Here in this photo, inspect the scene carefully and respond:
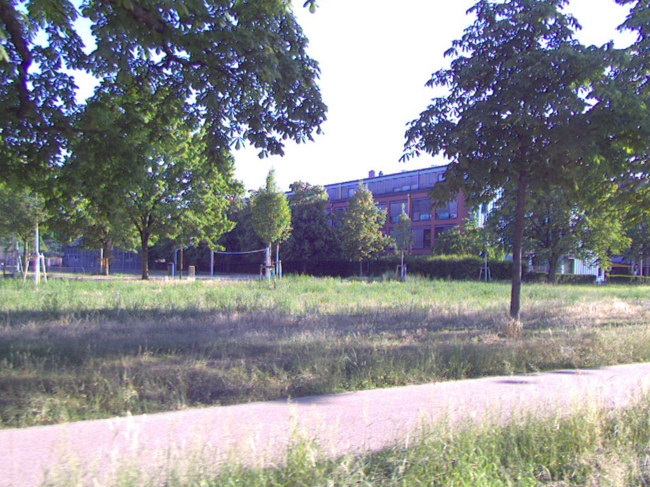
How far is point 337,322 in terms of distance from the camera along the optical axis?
36.3 ft

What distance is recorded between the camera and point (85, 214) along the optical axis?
126 feet

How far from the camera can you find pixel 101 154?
35.4ft

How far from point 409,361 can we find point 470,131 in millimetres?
4928

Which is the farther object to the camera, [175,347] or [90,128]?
[90,128]

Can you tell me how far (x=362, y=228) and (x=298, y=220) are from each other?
8.68 meters

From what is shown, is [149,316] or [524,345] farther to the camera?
[149,316]

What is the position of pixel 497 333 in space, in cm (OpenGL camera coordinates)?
(284, -145, -1011)

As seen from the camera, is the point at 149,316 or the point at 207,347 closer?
the point at 207,347

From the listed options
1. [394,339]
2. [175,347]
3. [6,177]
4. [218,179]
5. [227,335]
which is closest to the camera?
[175,347]

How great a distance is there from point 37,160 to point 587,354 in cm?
940

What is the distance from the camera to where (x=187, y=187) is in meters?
30.6

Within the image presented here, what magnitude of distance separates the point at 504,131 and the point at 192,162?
2325cm

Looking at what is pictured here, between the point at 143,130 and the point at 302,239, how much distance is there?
5182cm

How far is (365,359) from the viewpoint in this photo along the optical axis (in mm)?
7260

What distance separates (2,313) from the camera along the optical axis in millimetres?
10065

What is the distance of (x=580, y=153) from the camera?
9588 mm

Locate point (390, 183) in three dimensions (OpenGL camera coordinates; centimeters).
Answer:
(828, 732, -7770)

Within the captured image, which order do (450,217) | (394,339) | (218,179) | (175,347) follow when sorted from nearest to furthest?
1. (175,347)
2. (394,339)
3. (218,179)
4. (450,217)

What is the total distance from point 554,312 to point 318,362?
1014 centimetres

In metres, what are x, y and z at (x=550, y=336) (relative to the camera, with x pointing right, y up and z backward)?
(3.51, -1.42, -9.61)

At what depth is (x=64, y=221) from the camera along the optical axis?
41.9 m

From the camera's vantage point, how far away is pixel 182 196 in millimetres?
31854
